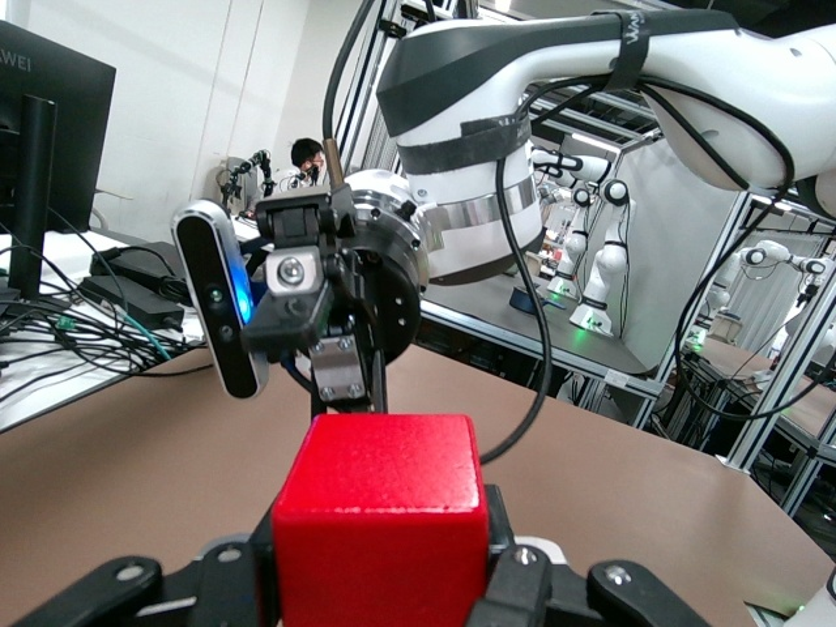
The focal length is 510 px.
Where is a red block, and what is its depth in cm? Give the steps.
Location: (382, 508)
Opposite edges: (272, 520), (487, 520)
Apparent size = 487 − 272 = 215 px
Actual size ≈ 4.9 cm
Depth = focal length × actual size ÷ apparent size = 510 × 4.9 ÷ 215 = 11.6 cm
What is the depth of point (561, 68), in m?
0.35
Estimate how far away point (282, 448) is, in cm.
69.5
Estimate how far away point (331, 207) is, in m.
0.26
